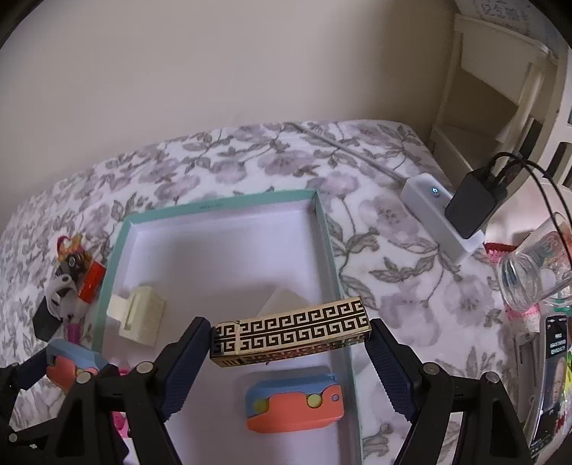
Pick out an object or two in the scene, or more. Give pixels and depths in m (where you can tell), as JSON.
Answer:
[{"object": "phone", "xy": [553, 369]}, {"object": "power strip", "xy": [434, 212], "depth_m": 0.226}, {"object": "glass jar", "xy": [530, 273]}]

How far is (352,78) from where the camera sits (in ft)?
1.172

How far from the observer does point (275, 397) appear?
135mm

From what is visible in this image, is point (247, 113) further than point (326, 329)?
Yes

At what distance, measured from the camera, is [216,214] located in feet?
0.848

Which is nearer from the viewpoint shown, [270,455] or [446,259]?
[270,455]

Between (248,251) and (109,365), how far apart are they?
168mm

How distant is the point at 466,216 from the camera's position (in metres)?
0.187

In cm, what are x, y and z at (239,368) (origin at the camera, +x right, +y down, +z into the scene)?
(-3.9, 11.0, 16.6)

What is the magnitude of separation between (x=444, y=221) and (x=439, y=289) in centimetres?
7.5

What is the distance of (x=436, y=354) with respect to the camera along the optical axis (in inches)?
6.28

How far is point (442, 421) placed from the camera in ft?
0.125

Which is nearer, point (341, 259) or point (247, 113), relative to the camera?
point (341, 259)

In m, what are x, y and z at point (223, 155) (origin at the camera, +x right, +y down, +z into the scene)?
(-0.098, -0.123, 0.349)

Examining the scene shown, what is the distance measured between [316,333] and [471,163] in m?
0.424

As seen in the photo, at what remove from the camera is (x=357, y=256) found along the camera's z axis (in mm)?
228

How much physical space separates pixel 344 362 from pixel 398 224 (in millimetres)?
168

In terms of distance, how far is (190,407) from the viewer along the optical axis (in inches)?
5.68
